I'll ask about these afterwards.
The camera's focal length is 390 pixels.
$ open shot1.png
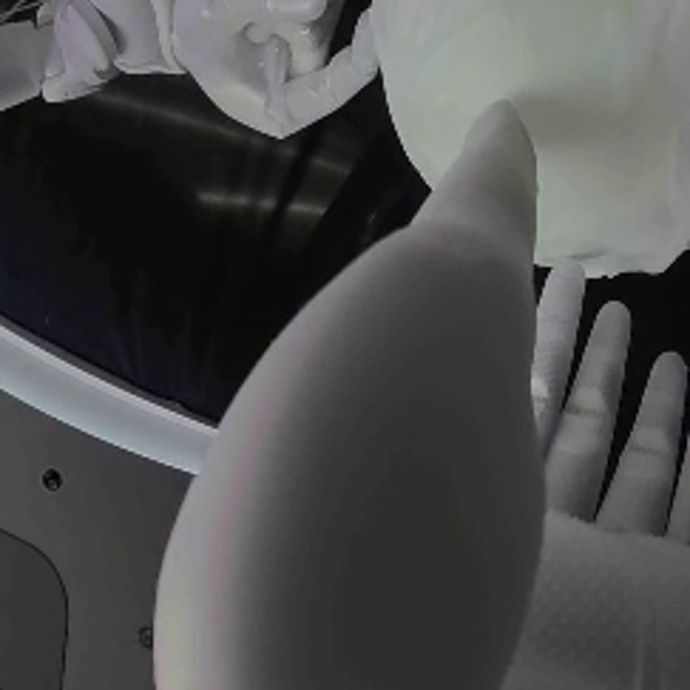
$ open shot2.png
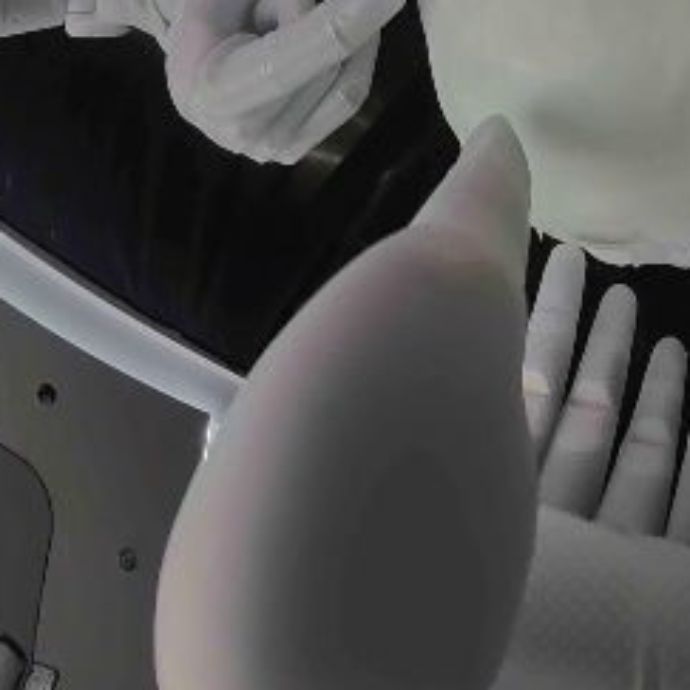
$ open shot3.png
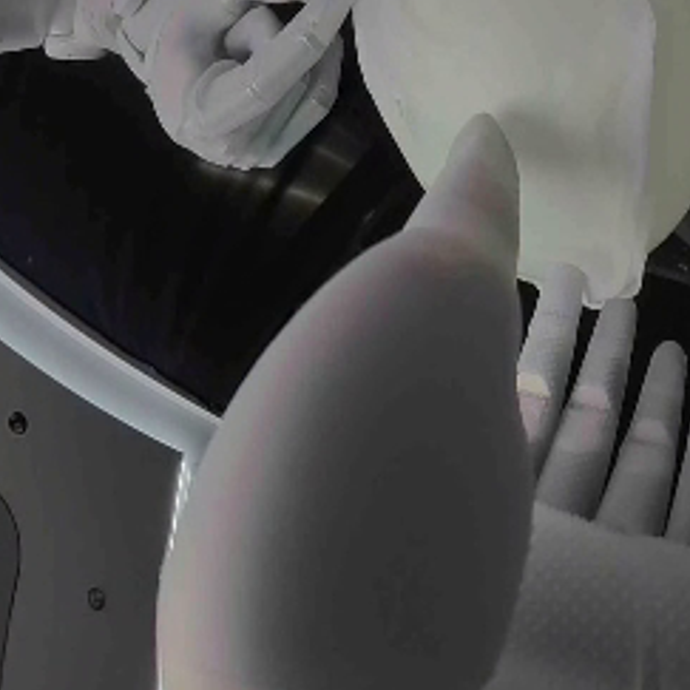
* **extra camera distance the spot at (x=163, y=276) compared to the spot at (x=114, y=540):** 0.18 metres
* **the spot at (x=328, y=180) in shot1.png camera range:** 1.22 metres
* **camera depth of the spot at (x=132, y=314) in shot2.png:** 1.35 metres
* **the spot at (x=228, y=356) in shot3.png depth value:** 1.50 metres
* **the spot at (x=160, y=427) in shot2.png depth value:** 1.30 metres
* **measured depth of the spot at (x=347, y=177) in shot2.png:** 1.24 metres
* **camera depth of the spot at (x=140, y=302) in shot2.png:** 1.38 metres
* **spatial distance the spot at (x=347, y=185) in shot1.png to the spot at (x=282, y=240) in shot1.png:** 0.26 metres
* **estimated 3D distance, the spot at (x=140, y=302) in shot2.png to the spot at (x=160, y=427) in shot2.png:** 0.38 metres
